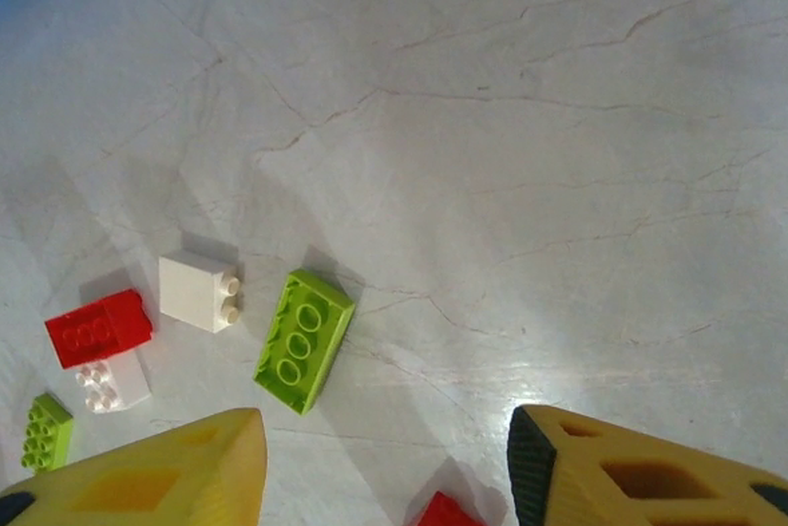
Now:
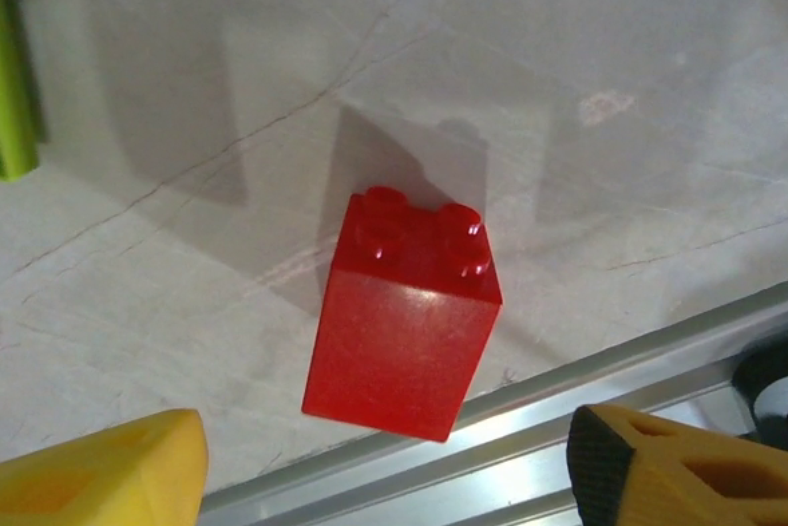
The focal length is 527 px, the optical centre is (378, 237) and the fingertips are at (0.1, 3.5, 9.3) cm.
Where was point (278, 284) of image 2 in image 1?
[386, 505]
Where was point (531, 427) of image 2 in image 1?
out of view
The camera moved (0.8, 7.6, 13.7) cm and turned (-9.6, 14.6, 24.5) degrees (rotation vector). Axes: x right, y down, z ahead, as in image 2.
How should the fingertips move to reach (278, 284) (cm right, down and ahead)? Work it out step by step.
Match in image 1: (386, 505)
Lens distortion: small
Corrected for the turn = (386, 505) rotated by (9.6, -14.6, -24.5) degrees = (344, 406)
Shift in y = 406 - 284 = 122 px
Pixels from centre = 406 - 237 = 169 px
Depth = (focal length * move down - pixels from centre * move ahead) / shift = (527 * 7.6 - 169 * 13.7) / 122 = (4005.2 - 2315.3) / 122 = 1689.9 / 122 = 13.9 cm
Right of the camera = (x - centre x) * depth / focal length = (278 - 378) * 13.9 / 527 = -2.6 cm
Down from the camera = (y - centre y) * depth / focal length = (284 - 237) * 13.9 / 527 = 1.2 cm
Offset = (right, down, depth) - fingertips = (-2.6, 1.2, 13.9) - (0.1, 3.5, 9.3) = (-2.7, -2.3, 4.6) cm
Between the fingers? no
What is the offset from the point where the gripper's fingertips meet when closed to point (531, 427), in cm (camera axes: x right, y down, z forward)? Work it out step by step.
Match in image 1: out of view, so can't triangulate
Depth by eye ~ 15.1 cm
Right of the camera = (x - centre x) * depth / focal length = (531 - 378) * 15.1 / 527 = 4.4 cm
Down from the camera = (y - centre y) * depth / focal length = (427 - 237) * 15.1 / 527 = 5.4 cm
Offset = (right, down, depth) - fingertips = (4.4, 5.4, 15.1) - (0.1, 3.5, 9.3) = (4.3, 1.9, 5.8) cm
Between the fingers? no
